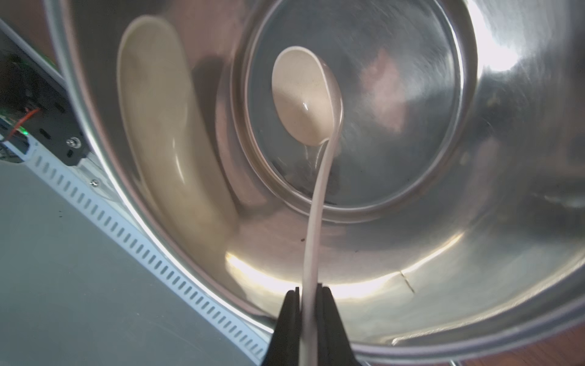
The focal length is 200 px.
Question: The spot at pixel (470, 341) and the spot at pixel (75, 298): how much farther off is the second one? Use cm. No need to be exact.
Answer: about 24 centimetres

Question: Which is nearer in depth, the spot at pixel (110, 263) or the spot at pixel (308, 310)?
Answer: the spot at pixel (308, 310)

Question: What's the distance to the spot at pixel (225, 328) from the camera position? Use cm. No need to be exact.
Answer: about 32 centimetres

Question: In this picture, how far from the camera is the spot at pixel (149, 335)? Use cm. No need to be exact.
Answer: about 34 centimetres

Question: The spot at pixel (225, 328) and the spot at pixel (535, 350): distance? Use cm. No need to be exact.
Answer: about 44 centimetres

